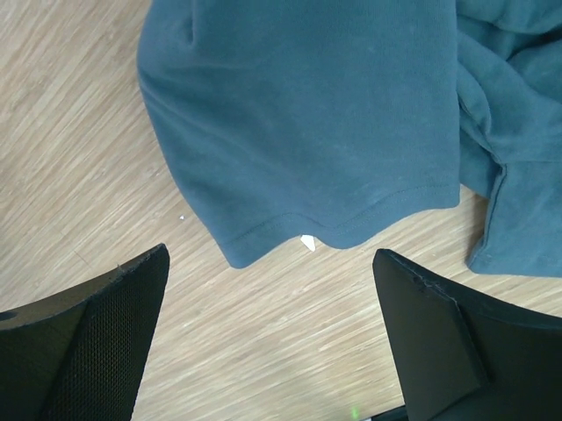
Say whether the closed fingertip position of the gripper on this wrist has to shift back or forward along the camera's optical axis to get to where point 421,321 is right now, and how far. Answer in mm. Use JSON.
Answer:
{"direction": "back", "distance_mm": 46}

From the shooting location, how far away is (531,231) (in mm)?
227

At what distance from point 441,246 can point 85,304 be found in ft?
0.79

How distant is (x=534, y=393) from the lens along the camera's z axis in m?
0.06

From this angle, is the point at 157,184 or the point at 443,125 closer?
the point at 443,125

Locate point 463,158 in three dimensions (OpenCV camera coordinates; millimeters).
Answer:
(110, -33, 208)

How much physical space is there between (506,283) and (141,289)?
0.899ft

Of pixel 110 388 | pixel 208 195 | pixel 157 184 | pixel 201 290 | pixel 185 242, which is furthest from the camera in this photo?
pixel 201 290

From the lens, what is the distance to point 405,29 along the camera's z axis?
15.2 cm

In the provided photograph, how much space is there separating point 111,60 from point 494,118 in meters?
0.23

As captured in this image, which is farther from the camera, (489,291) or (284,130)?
(489,291)

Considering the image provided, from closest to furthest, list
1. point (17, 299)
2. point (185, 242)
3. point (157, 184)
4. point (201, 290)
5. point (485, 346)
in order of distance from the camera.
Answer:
point (485, 346)
point (157, 184)
point (185, 242)
point (201, 290)
point (17, 299)

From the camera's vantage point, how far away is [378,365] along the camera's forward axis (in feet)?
1.08

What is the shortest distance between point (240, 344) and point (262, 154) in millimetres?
206

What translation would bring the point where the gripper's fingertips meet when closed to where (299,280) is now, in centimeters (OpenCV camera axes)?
(1.8, 3.8, 13.5)

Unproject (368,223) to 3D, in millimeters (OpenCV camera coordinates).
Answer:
(57, 7, 226)

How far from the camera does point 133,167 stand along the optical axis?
0.25m

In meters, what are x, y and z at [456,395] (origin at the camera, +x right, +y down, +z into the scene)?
(0.043, 0.045, 0.084)

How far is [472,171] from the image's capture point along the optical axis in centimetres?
21.3

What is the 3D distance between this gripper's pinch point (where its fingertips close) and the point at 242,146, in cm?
8.0

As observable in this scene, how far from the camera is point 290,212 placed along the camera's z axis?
0.23 m

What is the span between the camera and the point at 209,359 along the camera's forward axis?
344 millimetres

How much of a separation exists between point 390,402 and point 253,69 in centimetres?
35.0

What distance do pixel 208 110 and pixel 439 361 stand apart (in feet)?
0.52

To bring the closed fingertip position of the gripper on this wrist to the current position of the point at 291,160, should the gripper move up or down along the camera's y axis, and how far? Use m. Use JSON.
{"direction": "up", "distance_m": 0.049}

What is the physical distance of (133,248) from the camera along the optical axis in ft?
0.93

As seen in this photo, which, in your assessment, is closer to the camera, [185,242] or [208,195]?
[208,195]
